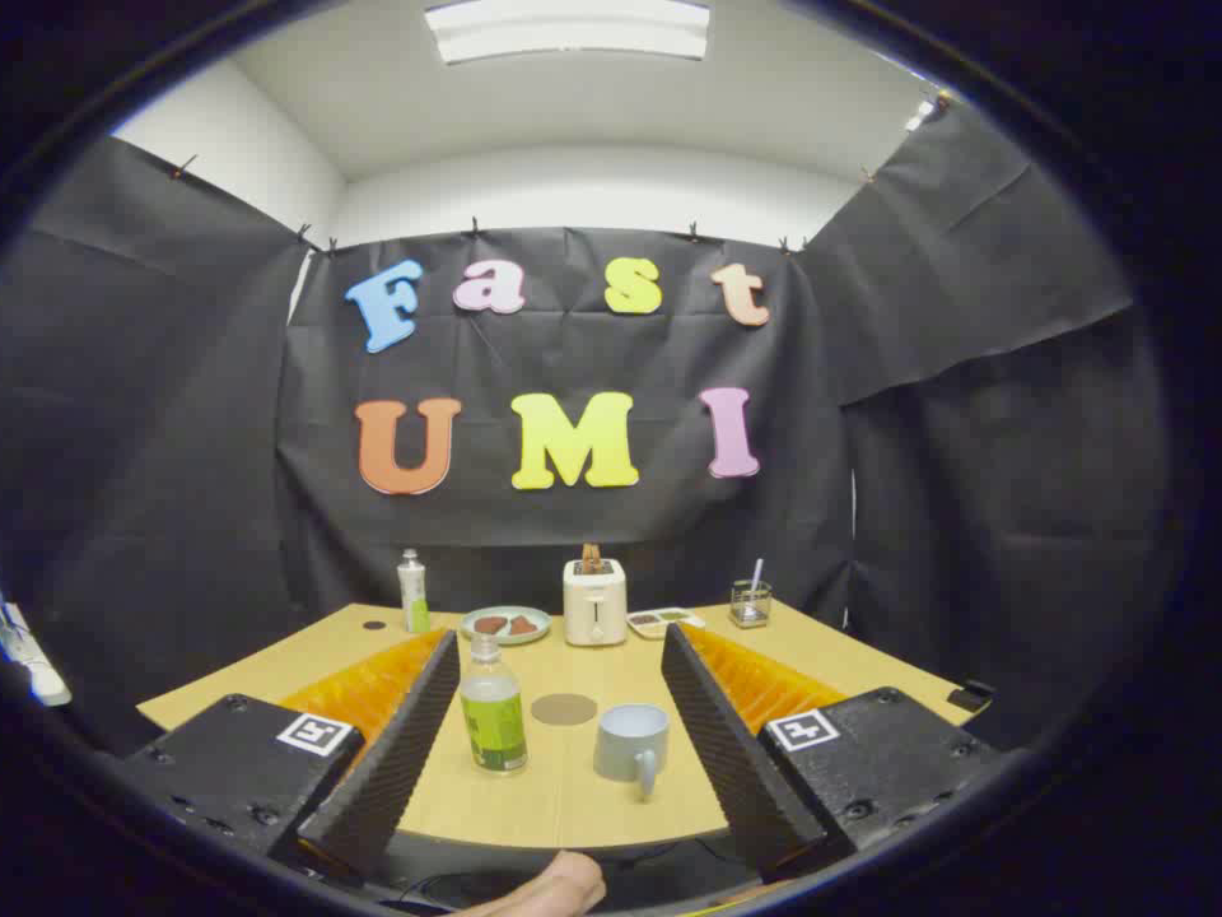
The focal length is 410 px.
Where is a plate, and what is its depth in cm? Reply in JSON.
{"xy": [505, 624], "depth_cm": 87.5}
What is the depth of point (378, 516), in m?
1.08
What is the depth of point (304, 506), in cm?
105.0
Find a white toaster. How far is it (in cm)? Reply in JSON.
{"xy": [595, 603], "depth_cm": 75.6}
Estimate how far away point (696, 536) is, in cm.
109.6
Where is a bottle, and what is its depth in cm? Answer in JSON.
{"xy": [493, 708], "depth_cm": 32.5}
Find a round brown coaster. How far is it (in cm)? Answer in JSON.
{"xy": [564, 708], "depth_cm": 49.9}
